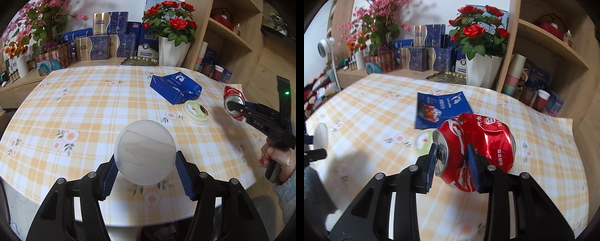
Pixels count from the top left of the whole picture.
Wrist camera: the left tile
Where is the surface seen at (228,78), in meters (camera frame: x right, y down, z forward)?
(0.619, -0.339, 0.655)

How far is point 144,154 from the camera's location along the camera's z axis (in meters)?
0.097

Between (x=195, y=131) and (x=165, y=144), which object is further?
(x=195, y=131)

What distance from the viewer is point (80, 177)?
149mm

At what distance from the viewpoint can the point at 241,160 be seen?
0.215 meters

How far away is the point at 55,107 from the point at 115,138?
0.208 meters

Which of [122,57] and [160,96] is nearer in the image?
[160,96]

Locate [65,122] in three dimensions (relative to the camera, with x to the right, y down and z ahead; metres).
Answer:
(-0.190, -0.002, 0.214)

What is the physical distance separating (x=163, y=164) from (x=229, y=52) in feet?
3.288

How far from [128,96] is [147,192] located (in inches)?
9.66

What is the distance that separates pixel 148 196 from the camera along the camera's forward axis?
5.93 inches

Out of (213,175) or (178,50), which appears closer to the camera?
(213,175)

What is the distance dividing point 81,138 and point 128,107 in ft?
0.445

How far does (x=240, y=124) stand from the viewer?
324mm

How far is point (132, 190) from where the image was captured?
0.154m

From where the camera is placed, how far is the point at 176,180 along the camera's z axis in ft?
0.573

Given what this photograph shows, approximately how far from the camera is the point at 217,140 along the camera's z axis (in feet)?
0.823
